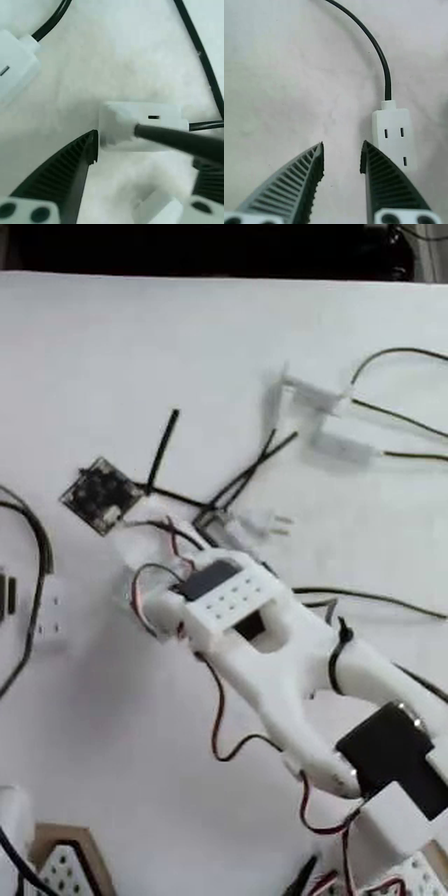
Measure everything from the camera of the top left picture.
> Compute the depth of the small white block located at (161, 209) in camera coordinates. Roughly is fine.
5 in.
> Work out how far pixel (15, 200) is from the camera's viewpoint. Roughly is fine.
3 in.
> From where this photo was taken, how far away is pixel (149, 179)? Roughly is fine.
6 in.
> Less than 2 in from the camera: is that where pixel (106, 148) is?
No.
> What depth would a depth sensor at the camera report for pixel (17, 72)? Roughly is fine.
5 in.
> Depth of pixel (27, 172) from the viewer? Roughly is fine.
5 in.
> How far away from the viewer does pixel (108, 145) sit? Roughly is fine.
5 in.
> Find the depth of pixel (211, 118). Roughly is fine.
6 in.
